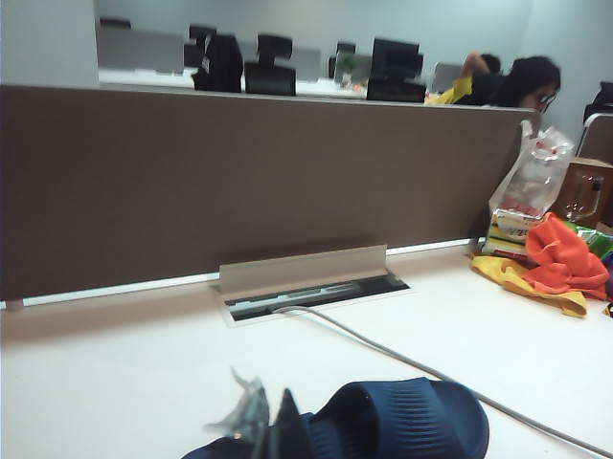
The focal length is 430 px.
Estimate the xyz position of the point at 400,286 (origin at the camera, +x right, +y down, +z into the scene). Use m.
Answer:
(0.176, 0.115, 0.888)

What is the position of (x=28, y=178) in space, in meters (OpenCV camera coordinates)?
(-0.405, -0.074, 0.616)

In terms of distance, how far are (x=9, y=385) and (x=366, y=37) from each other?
416.1cm

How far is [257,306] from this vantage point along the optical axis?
0.77 meters

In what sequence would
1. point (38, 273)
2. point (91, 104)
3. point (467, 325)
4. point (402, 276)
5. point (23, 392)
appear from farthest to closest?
point (402, 276), point (467, 325), point (38, 273), point (91, 104), point (23, 392)

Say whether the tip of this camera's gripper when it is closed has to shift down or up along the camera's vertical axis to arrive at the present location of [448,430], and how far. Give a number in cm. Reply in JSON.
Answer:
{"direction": "down", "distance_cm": 16.2}

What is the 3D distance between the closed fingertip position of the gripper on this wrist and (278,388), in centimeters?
53.3

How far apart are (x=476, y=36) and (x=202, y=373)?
4.64m

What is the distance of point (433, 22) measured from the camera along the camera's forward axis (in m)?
4.18

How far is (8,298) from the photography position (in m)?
0.68

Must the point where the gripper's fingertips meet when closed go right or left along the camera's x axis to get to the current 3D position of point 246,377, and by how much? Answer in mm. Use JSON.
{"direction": "left", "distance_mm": 86}

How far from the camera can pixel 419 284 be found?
0.90 m

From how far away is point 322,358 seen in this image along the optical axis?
0.66 metres

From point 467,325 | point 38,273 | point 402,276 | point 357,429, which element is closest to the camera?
point 357,429

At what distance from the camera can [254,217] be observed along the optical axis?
0.80 m

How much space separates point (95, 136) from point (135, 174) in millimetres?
78

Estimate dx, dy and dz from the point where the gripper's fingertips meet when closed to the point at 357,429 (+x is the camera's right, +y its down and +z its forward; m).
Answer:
(0.056, 0.178, 0.376)

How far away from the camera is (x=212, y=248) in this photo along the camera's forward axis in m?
0.79

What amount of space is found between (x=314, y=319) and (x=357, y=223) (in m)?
0.25

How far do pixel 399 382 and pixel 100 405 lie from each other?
0.37m

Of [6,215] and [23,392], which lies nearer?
[23,392]

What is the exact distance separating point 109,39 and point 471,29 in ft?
10.98

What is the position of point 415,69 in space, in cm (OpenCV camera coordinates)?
(74.7, -120.3, 324.5)

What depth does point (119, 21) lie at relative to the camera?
142.42 inches

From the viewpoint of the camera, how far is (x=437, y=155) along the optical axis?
3.007ft

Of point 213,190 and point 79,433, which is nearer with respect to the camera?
point 79,433
